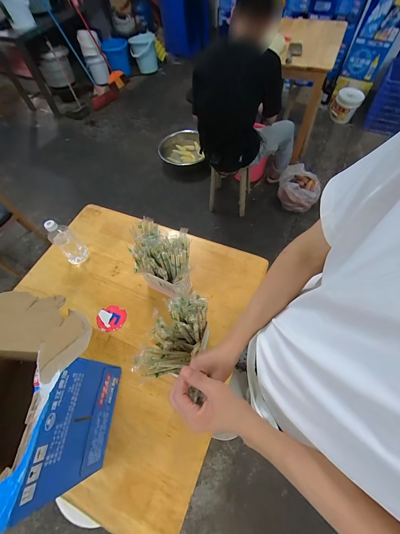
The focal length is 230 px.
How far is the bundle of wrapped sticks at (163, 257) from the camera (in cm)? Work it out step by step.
Endpoints: (143, 218), (189, 293)
Real size: about 25.0 cm
Size in the image = sqrt((189 - 143)^2 + (293 - 218)^2) = 88 px
Distance = focal length * real size / size in the image = 230 * 25.0 / 88 = 65.3 cm
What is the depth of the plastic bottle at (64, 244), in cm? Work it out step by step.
Endpoints: (46, 221), (85, 261)
Real size: about 18.4 cm
Size in the image = sqrt((85 - 46)^2 + (261 - 221)^2) = 56 px
Distance = focal length * real size / size in the image = 230 * 18.4 / 56 = 75.6 cm
